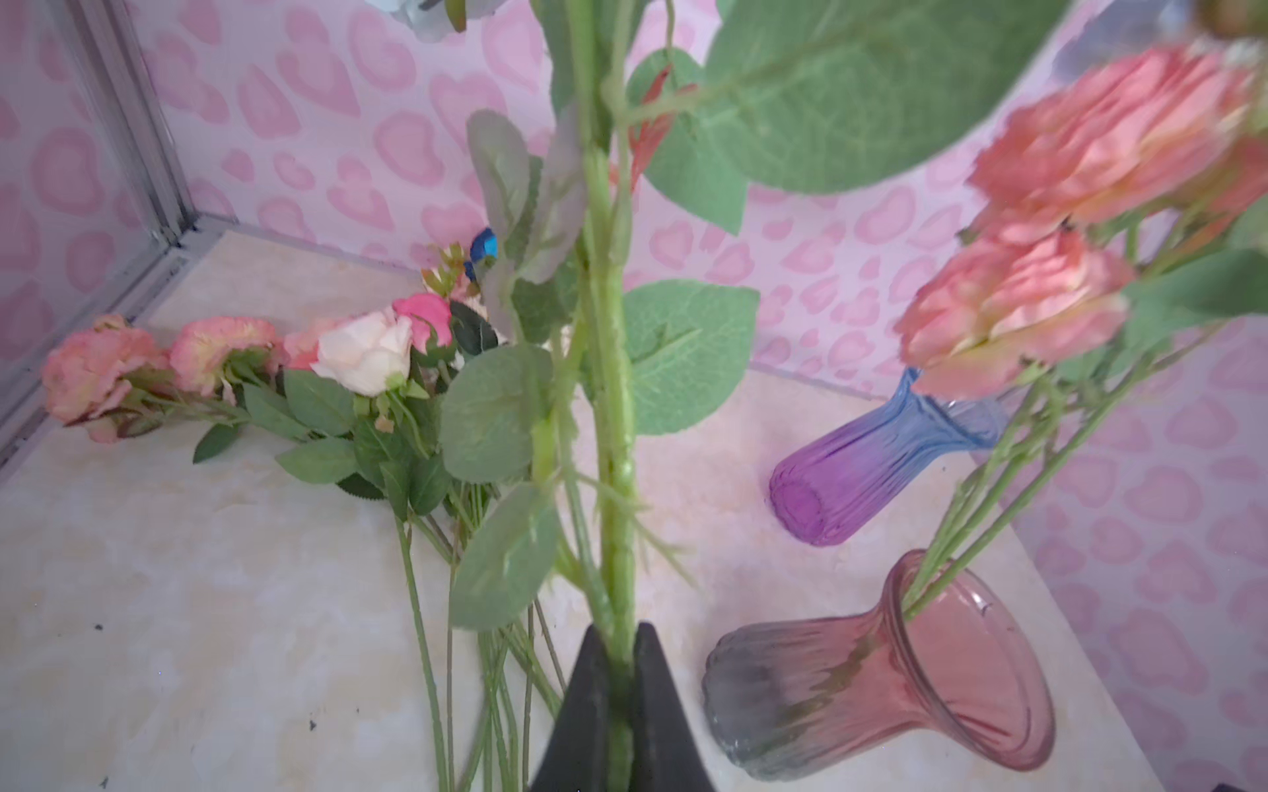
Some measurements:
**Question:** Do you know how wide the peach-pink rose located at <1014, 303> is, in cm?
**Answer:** 4.9 cm

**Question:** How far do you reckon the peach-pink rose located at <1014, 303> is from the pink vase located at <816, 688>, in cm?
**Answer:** 25.2 cm

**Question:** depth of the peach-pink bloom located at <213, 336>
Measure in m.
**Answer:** 0.348 m

